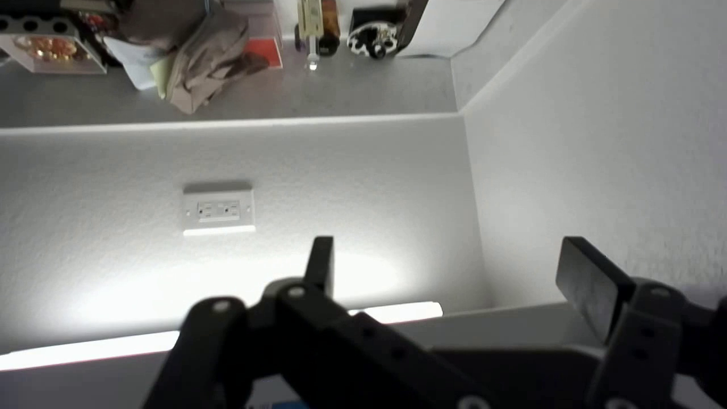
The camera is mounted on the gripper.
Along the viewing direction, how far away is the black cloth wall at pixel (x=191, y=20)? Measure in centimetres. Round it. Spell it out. Not in view
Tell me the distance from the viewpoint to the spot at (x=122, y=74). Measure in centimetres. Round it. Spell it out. Sixty-nine centimetres
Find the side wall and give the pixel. (x=596, y=125)
